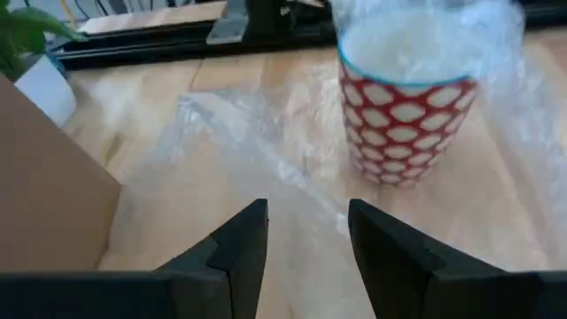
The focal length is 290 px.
(1) Give the 3D distance separating the spot at (392, 118) and the red-patterned mug located at (407, 105). Report lengths in centimeters.
Solution: 1.3 centimeters
(2) Does the red-patterned mug located at (407, 105) fall at a range of less than 30 centimeters from the camera? Reply YES or NO.
Solution: YES
(3) Of the spot at (280, 248) and the spot at (525, 24), which sits deeper in the scene?
Solution: the spot at (525, 24)
(4) What's the camera's distance to the spot at (267, 85), in centimeters?
Solution: 34.1 centimeters
(5) Can you estimate how far the spot at (232, 250) is from the spot at (263, 257), in centimeters?
Solution: 3.2 centimeters
(6) From this vantage point, how far off is the spot at (392, 118), in centimeters?
Solution: 17.0 centimeters
(7) Estimate how far from the lens the spot at (263, 257) is. Report lengths in centimeters.
Solution: 9.5 centimeters
